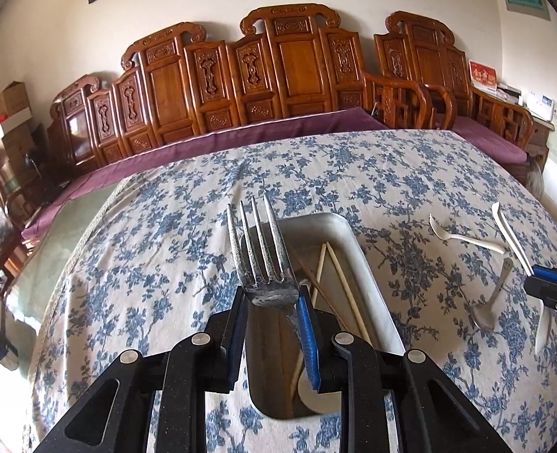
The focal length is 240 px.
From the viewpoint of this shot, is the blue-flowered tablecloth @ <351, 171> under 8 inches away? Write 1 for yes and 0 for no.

0

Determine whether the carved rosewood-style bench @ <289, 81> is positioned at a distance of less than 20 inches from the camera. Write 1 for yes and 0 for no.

0

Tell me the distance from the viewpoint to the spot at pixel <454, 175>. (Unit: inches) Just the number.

16.0

